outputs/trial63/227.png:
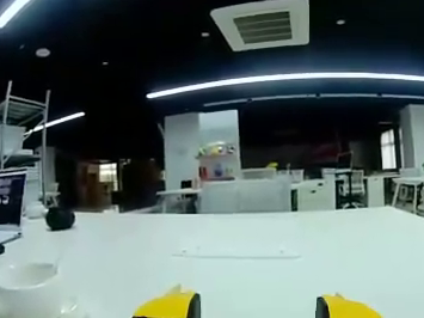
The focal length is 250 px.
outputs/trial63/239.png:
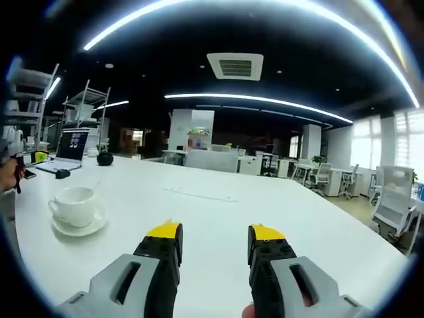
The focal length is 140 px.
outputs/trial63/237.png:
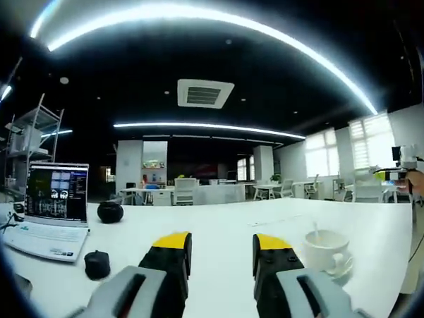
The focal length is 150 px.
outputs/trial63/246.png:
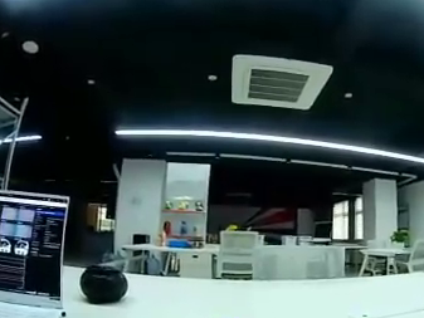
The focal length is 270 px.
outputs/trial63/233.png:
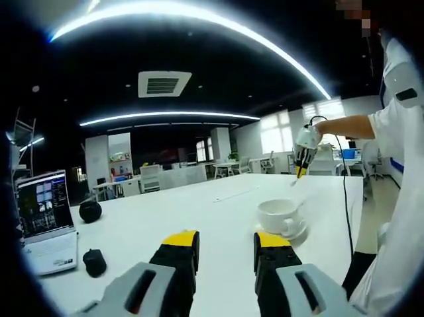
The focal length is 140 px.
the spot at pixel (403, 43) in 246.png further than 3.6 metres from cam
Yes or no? no
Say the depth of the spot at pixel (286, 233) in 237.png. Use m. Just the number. 0.42
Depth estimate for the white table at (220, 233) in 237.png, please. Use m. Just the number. 0.49
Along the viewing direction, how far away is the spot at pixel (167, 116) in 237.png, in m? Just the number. 3.53
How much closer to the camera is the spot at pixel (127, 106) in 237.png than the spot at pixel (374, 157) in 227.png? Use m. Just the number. 1.71
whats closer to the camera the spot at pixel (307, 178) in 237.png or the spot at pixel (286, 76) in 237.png spot at pixel (286, 76) in 237.png
